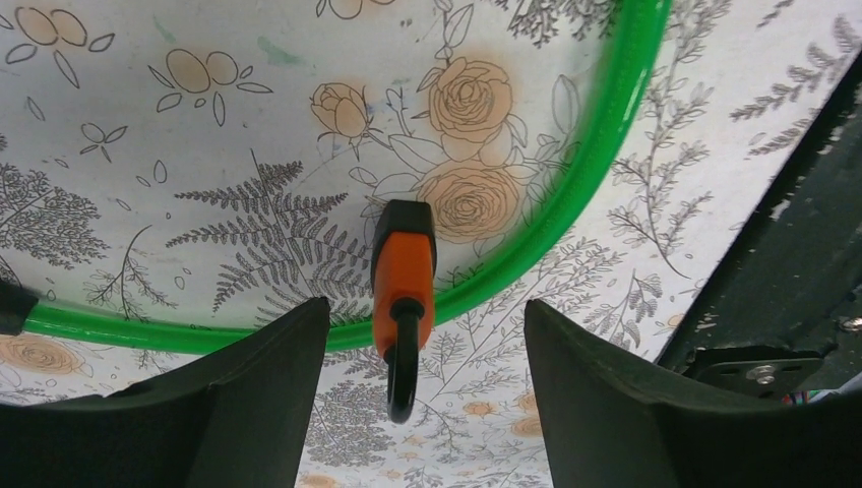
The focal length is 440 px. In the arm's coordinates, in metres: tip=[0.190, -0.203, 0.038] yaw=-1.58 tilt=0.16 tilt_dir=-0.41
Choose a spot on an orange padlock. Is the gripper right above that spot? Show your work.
Orange padlock: pixel (404, 275)
Going straight down, the gripper lands at: (426, 303)
Offset right in the image: about -0.007 m
Offset up in the image: about 0.014 m
Image right, in the arm's axes = (cos(yaw), sin(yaw)) = (cos(-1.58), sin(-1.58)) = (-0.009, -1.000)
Image up, in the arm's axes = (-sin(yaw), cos(yaw)) = (1.000, -0.009)
Move = offset right * image right + offset up * image up = -0.007 * (-0.009, -1.000) + 0.014 * (1.000, -0.009) = (0.014, 0.007) m
New position = tip + move = (0.190, -0.203) + (0.014, 0.007) = (0.204, -0.196) m
Distance to move = sqrt(0.014^2 + 0.007^2) = 0.016 m
Lined up (within 0.02 m)? 0.016 < 0.02, so yes
